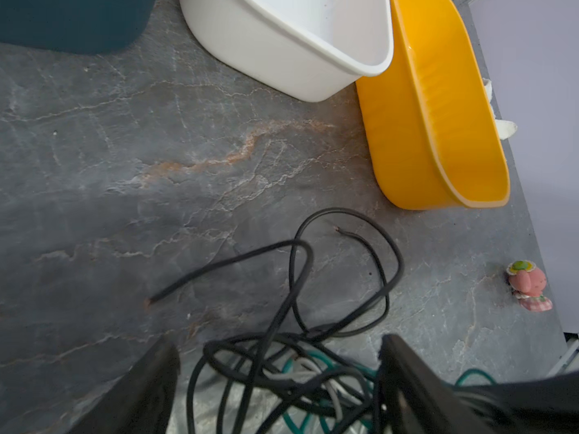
Should a rope on the blue bin seen at (70, 4) be pulled rightwards to centre it in the frame?
yes
Would tapping the blue bin seen at (70, 4) from the right move it closer to the middle of the image?
no
Sorting detections by x ascending, would the yellow bin seen at (421, 164) come before or after an object sitting exactly at the image centre?
after
